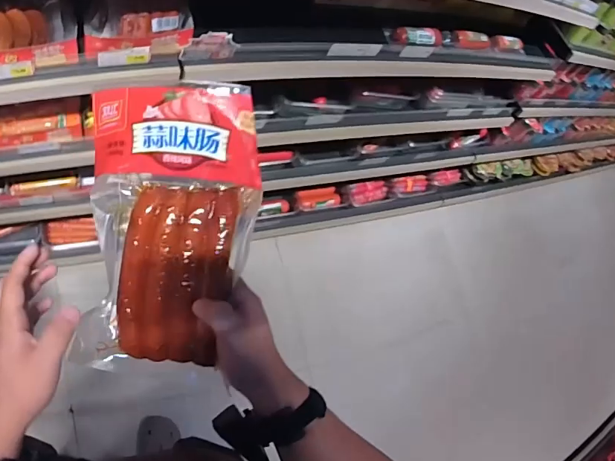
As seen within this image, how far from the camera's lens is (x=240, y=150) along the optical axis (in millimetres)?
405

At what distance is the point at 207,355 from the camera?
16.22 inches

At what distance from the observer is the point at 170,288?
0.394m

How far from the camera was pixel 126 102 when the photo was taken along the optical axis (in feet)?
1.186

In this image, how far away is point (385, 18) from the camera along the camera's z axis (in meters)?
0.982

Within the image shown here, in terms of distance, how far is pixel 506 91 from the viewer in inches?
52.00

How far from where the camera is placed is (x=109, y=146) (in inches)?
14.72

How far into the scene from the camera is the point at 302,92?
1038 millimetres

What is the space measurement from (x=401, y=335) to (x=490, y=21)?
112.8cm

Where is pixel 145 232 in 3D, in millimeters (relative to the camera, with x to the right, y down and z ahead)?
(-144, 3, 392)

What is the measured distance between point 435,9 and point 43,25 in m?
0.898

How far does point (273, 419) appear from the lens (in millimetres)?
409

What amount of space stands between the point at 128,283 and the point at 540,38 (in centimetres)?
139.2

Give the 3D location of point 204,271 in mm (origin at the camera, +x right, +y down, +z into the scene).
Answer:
(-91, 37, 403)

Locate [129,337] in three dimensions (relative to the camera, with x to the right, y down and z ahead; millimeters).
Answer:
(-159, 101, 392)
